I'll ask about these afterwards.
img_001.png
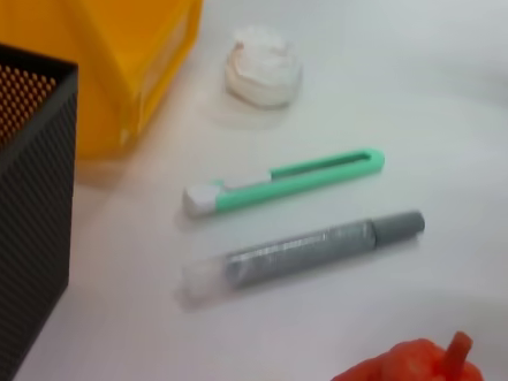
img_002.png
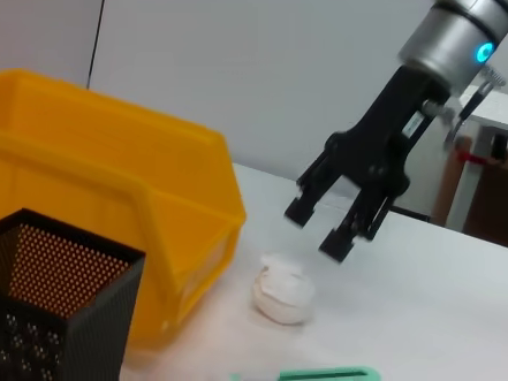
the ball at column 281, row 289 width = 45 millimetres
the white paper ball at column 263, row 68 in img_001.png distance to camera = 442 millimetres
